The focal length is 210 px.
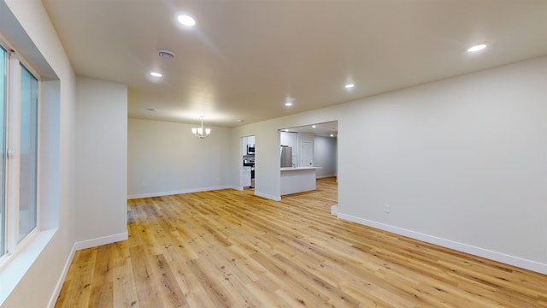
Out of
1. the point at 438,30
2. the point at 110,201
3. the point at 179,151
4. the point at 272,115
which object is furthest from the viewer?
the point at 179,151

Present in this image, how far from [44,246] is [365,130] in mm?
4513

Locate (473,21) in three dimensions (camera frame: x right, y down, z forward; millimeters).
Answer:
(1701, -1125, 1812)

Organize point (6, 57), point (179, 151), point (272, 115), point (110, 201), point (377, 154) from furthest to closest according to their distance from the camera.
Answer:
point (179, 151) > point (272, 115) > point (377, 154) > point (110, 201) > point (6, 57)

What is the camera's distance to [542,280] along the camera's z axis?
2303mm

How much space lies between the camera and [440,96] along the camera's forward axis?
319cm

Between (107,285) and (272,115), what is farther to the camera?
(272,115)

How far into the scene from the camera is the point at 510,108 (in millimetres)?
2658

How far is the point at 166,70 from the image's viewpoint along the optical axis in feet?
9.20

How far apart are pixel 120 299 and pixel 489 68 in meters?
4.99

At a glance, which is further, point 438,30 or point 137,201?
point 137,201

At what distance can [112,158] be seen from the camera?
3.26 metres

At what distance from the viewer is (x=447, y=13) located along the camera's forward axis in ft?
5.57

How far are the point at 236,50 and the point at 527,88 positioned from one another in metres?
3.47

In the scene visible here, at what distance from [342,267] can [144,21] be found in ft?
10.6

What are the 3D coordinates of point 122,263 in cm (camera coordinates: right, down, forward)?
(-188, 137, 265)

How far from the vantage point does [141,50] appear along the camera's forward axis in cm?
227

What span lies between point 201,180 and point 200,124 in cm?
199

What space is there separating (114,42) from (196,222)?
3.25m

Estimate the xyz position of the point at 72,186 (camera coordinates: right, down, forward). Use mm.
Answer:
(-2622, 429, 2770)

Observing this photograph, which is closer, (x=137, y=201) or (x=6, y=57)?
(x=6, y=57)

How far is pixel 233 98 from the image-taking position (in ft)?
13.7

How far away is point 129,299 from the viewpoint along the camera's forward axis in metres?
2.01
